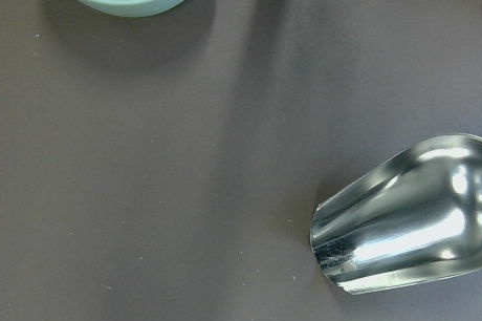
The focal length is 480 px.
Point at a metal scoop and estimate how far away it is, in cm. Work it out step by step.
Location: (419, 214)
Edges: (451, 136), (477, 268)
Span in pixels = sqrt((477 - 451)^2 + (268 - 136)^2) = 135 px
True span ≈ 9.2 cm
Distance from the camera = focal length * true span / span in pixels = 480 * 9.2 / 135 = 32.7 cm
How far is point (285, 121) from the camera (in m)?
0.370
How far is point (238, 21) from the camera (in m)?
0.375
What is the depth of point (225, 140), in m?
0.368
